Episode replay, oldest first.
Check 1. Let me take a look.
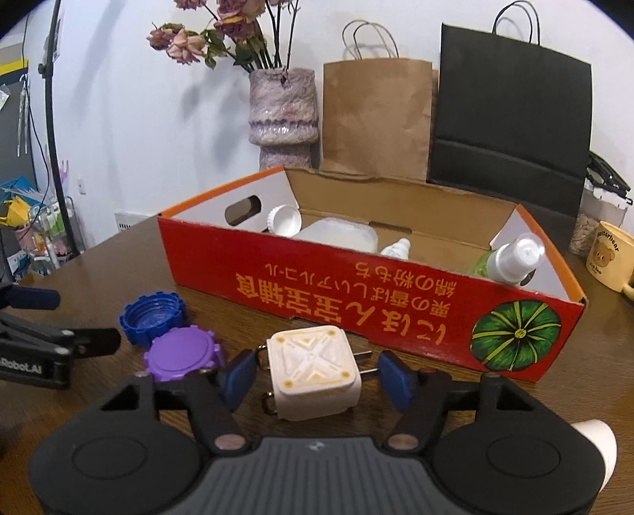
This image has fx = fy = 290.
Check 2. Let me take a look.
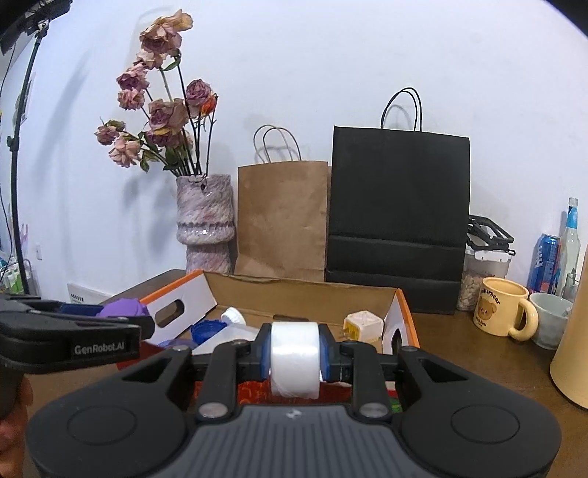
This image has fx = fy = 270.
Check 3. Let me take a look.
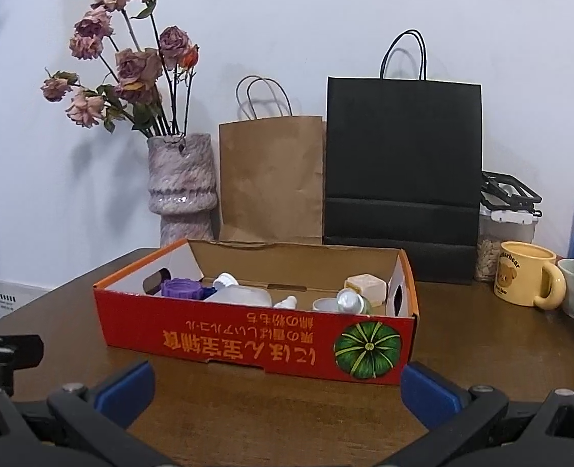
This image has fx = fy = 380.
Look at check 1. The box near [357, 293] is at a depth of 182 mm.
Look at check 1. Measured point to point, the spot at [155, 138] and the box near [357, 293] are 922 mm apart.
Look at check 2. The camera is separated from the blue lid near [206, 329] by 363 mm.
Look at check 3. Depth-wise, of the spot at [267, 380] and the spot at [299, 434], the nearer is the spot at [299, 434].
